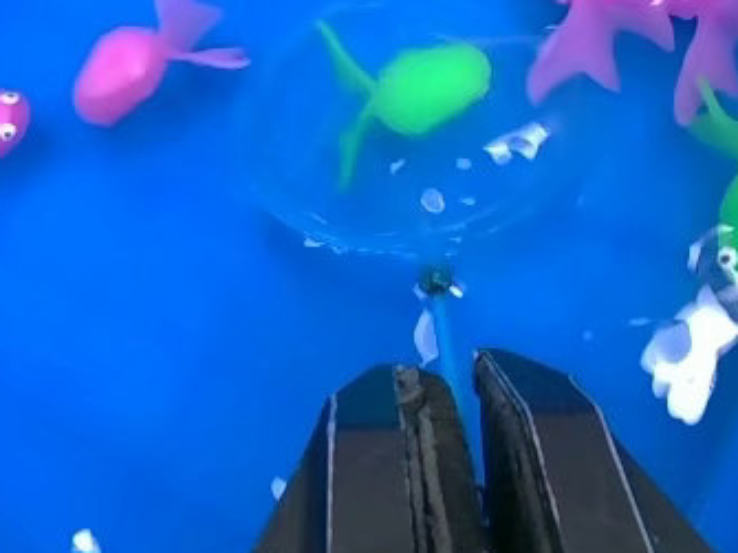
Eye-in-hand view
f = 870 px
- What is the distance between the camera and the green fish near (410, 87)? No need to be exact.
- approximately 0.16 meters
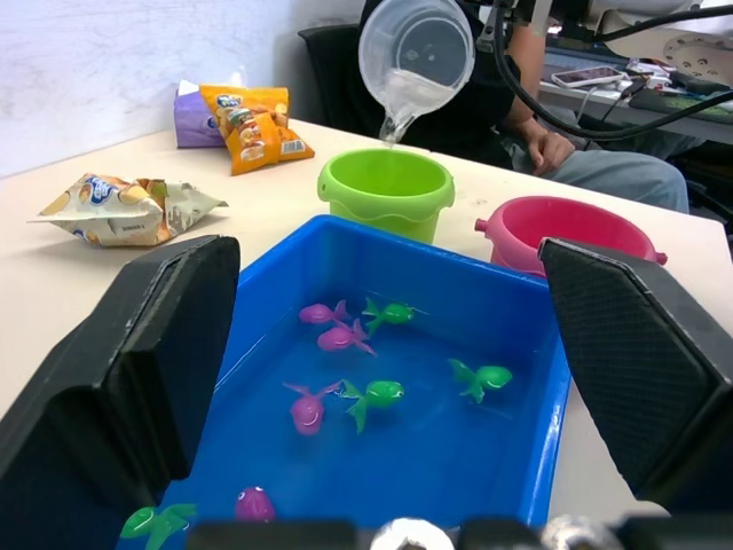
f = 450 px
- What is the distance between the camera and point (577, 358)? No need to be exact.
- approximately 0.08 meters
